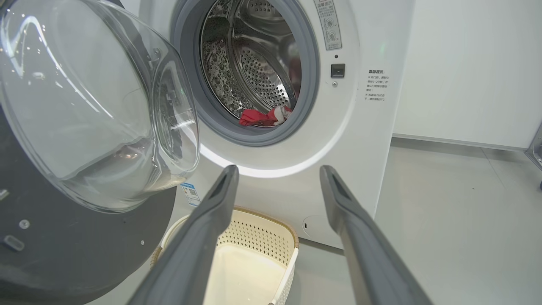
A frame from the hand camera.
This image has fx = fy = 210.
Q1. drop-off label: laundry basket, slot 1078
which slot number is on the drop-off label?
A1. the drop-off label says slot 1078.

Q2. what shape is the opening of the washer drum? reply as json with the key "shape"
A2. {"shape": "round"}

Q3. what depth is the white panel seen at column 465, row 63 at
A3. The camera sees the white panel seen at column 465, row 63 at a depth of 26.2 in.

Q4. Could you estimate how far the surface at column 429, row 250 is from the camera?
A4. The range from the camera to the surface at column 429, row 250 is 19.9 in.

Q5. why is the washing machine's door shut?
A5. it isn't, the door's open

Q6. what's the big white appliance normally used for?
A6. washing clothes

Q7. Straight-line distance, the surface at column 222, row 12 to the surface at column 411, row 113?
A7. The segment joining the surface at column 222, row 12 and the surface at column 411, row 113 has a length of 30.1 in.

